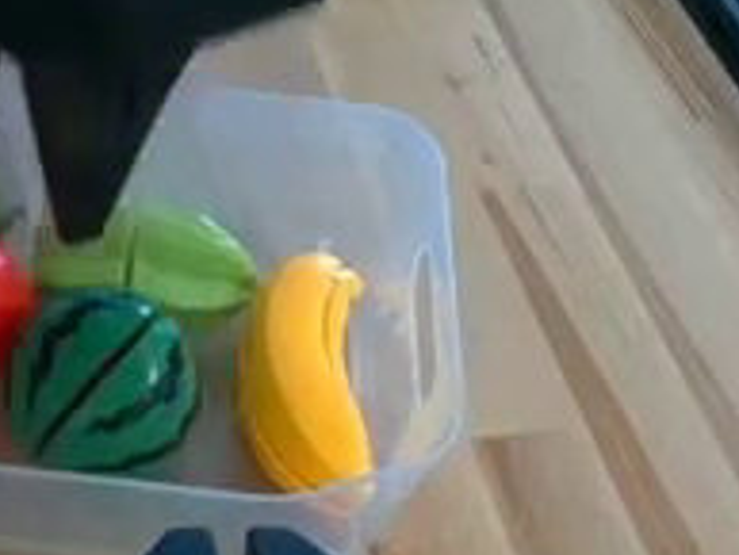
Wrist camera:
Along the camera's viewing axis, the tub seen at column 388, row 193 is 44.3 cm out.
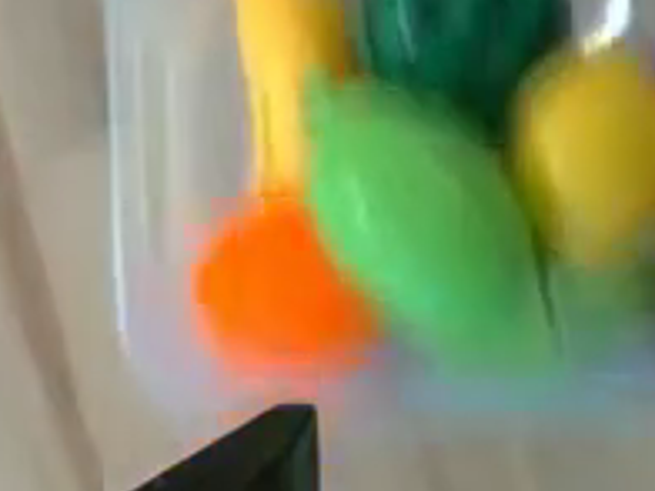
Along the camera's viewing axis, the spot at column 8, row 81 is 36.8 cm out.
